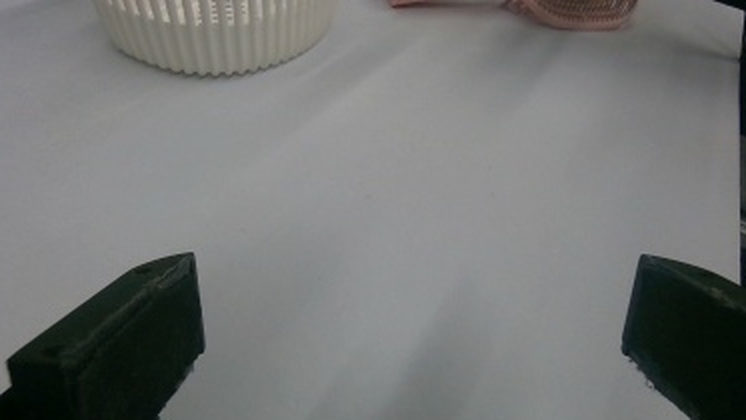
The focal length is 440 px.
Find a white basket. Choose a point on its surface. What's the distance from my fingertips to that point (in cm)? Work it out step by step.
Where the fingertips would meet: pixel (411, 269), depth ≈ 11.4 cm
White basket: pixel (229, 37), depth ≈ 22.7 cm
Ahead = object depth - fingertip depth = 22.7 - 11.4 = 11.3 cm
Right of the fingertips ≈ -8.6 cm
Down from the fingertips ≈ -11.5 cm
Distance = sqrt(ahead^2 + right^2 + down^2) = sqrt(11.3^2 + (-8.6)^2 + (-11.5)^2) = 18.3 cm
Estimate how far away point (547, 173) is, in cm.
24.2
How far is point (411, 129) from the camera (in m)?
0.250
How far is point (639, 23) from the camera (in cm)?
39.0
